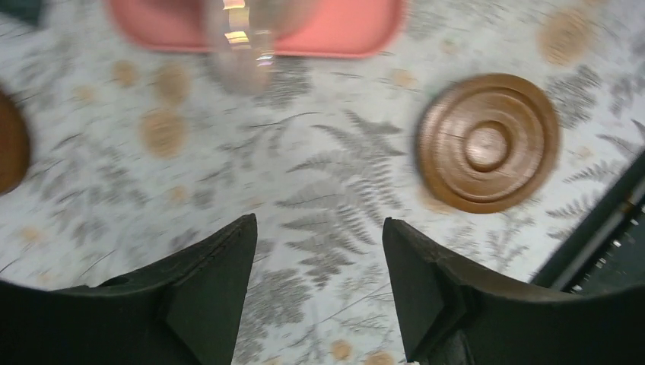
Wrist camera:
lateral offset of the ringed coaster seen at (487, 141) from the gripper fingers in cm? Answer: 13.3cm right.
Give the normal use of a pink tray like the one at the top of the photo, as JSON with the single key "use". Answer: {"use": "holding or carrying items"}
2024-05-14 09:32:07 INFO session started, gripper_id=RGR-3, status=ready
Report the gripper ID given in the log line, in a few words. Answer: RGR-3
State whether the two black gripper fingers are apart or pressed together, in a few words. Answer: Apart
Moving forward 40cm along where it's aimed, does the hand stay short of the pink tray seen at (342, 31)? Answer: No.
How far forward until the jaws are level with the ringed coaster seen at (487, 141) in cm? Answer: 11.3cm.
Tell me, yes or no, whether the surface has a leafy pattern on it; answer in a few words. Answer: Yes, it does.
